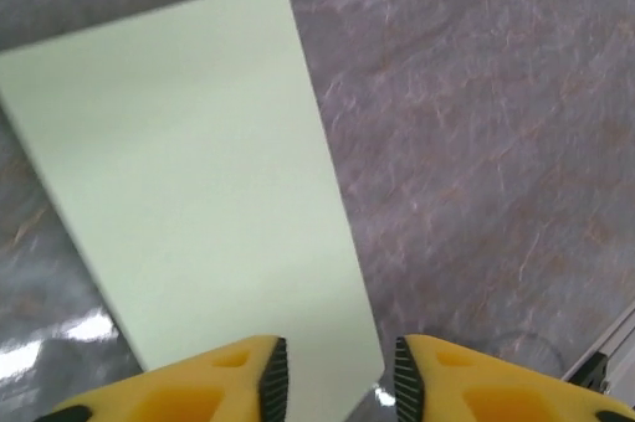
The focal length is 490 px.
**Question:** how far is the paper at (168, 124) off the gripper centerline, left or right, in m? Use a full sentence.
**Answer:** The lateral offset of the paper at (168, 124) from the gripper fingertips is 0.056 metres to the left.

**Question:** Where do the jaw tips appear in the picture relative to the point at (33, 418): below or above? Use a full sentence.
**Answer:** The jaw tips appear above the point at (33, 418) in the picture.

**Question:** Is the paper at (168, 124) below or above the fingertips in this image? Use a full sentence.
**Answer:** In the image, the paper at (168, 124) is above the fingertips.

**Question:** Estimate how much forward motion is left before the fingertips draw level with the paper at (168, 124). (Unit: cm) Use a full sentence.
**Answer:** The approach depth from the fingertips to the paper at (168, 124) is about 7.8 centimetres.

